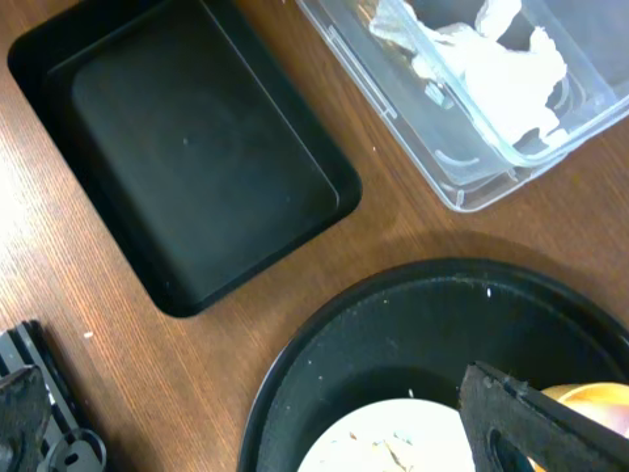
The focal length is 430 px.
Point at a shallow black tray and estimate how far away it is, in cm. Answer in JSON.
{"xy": [218, 177], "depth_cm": 37.5}
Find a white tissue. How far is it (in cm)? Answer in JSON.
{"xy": [509, 78], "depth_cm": 35.6}
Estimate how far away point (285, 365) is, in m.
0.349
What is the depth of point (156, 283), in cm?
35.9
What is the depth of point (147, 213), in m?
0.369
